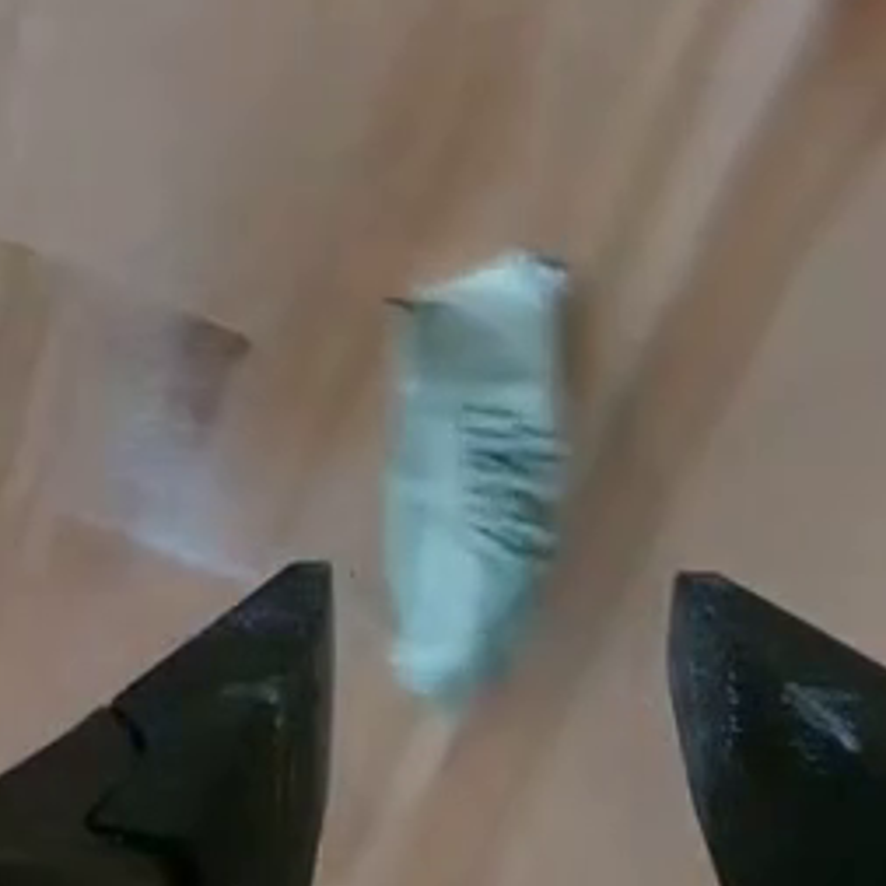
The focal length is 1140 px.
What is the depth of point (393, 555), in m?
0.139
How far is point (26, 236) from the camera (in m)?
0.127
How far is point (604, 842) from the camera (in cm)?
15.5
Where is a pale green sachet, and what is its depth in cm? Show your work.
Pixel: (471, 481)
Endpoints: (470, 695), (478, 271)
Apparent size = sqrt((478 - 470)**2 + (695 - 271)**2) = 424 px
Actual size ~ 5.3 cm
Distance from the camera = focal length * actual size / apparent size = 1140 * 5.3 / 424 = 14.2 cm
